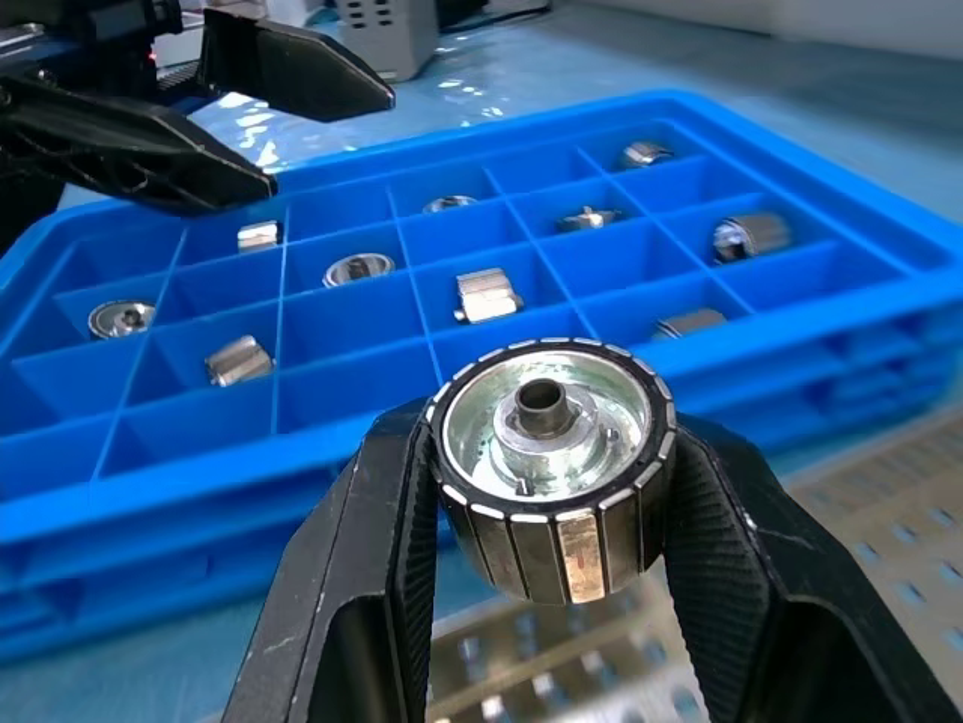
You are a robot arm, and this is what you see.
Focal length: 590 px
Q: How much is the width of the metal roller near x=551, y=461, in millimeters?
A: approximately 31 mm
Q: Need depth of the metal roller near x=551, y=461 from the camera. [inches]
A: approximately 3.1 in
